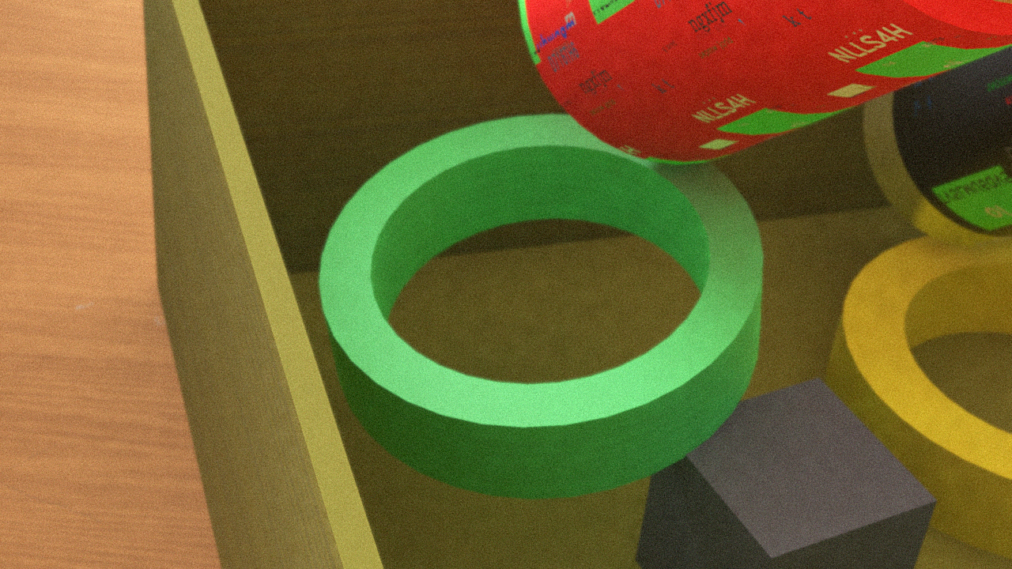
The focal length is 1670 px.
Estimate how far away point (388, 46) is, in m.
0.43
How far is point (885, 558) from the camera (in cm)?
36.0
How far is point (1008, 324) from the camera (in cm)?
47.5
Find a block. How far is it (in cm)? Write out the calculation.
Pixel: (786, 493)
Opposite edges: (655, 473), (910, 473)
Span in pixels = 910 − 655 = 255 px
True span ≈ 5.5 cm
Depth = focal length × true span / span in pixels = 1670 × 5.5 / 255 = 36.0 cm
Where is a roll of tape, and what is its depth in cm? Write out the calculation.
Pixel: (554, 419)
Opposite edges: (322, 307), (760, 307)
Span in pixels = 760 − 322 = 438 px
True span ≈ 9.5 cm
Depth = focal length × true span / span in pixels = 1670 × 9.5 / 438 = 36.2 cm
